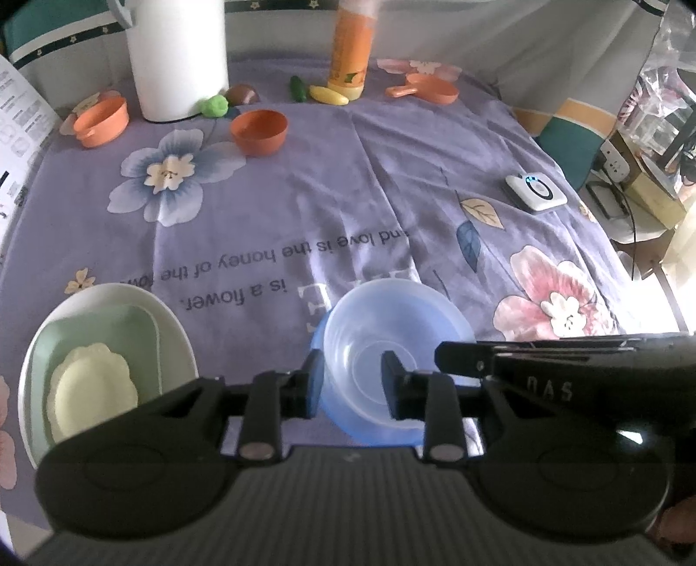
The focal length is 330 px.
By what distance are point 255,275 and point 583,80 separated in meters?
0.685

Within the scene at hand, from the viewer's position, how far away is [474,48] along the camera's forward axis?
1.566ft

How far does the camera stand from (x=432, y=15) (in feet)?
1.342

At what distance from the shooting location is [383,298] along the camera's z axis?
18.5 cm

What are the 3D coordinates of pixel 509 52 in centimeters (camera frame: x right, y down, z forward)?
(32.5, -45.9, 47.9)

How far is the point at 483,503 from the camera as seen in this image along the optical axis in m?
0.043

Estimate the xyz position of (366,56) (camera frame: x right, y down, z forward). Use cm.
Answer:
(2.2, -31.3, 37.9)

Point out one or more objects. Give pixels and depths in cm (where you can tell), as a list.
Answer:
- blue bowl (370,431): 14.3 cm
- translucent bowl (398,344)
- purple cloth (305,196): 31.4 cm

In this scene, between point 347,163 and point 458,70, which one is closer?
point 347,163

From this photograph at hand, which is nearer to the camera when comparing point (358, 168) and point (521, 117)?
point (358, 168)

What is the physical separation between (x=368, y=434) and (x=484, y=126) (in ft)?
1.599

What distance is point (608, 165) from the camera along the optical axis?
52.3 centimetres

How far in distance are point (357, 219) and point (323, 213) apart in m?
0.033

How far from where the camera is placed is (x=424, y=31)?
444 mm

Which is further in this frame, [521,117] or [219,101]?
[521,117]

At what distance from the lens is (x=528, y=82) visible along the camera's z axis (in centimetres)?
50.4

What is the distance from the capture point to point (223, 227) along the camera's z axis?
0.282 metres

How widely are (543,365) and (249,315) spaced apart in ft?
0.682
